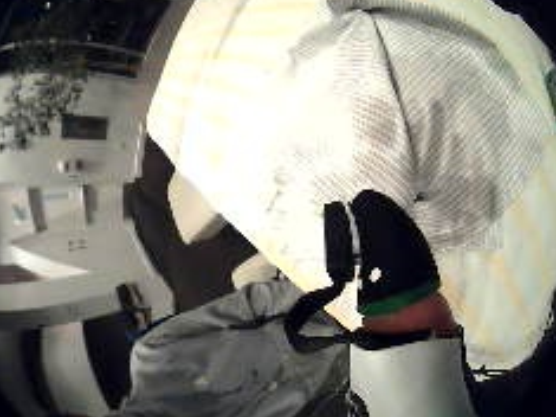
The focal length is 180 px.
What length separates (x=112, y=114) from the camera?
67.24 inches

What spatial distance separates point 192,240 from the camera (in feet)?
3.415

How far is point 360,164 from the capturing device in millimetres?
154

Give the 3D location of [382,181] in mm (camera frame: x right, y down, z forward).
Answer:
(89, -23, 144)

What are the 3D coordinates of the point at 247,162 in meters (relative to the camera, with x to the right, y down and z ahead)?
(-0.048, -0.073, 0.280)

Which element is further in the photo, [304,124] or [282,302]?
[282,302]

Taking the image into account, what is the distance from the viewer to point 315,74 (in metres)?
0.178

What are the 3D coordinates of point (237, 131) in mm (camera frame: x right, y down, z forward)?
(-67, -129, 287)

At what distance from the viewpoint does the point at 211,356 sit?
30.4cm

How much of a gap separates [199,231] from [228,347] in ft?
2.431

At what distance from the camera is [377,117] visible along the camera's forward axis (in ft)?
0.459

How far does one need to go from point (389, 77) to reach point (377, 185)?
0.103 metres

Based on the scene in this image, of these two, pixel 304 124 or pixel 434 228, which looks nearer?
pixel 434 228

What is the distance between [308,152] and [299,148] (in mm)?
15

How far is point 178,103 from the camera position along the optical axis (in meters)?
0.409

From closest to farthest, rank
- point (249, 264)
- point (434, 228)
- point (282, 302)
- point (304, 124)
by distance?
point (434, 228), point (304, 124), point (282, 302), point (249, 264)

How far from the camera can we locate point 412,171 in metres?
0.129

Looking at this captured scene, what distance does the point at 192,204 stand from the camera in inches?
38.49

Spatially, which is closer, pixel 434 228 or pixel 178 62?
pixel 434 228

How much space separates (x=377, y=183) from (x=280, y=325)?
406 mm

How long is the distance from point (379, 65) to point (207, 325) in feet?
1.868

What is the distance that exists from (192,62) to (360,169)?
50.9 cm

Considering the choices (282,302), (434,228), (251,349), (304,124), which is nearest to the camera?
(434,228)
